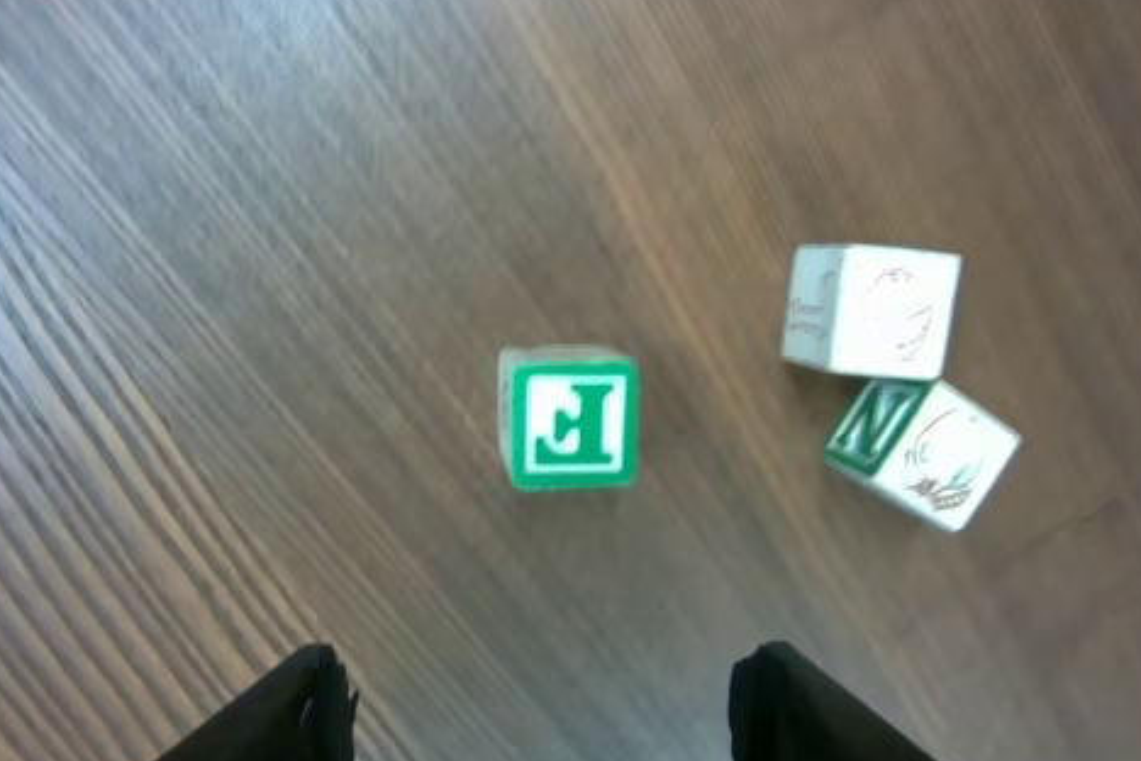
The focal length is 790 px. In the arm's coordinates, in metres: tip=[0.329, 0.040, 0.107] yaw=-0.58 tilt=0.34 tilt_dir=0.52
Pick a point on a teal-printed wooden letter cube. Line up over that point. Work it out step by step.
Teal-printed wooden letter cube: pixel (569, 389)
Going straight down, the gripper lands at: (478, 464)
Gap right in the image: about 0.017 m
Gap up in the image: about 0.025 m
Image right, in the arm's axes = (cos(yaw), sin(yaw)) = (cos(-0.58), sin(-0.58)) = (0.836, -0.548)
Image up, in the arm's axes = (-sin(yaw), cos(yaw)) = (0.548, 0.836)
Move = gap right * image right + gap up * image up = 0.017 * (0.836, -0.548) + 0.025 * (0.548, 0.836) = (0.028, 0.012) m
Goal = tip + move = (0.329, 0.040) + (0.028, 0.012) = (0.357, 0.052) m
Length of the move = sqrt(0.028^2 + 0.012^2) = 0.030 m
Already lined up (within 0.02 m)? 0.030 >= 0.02, so no
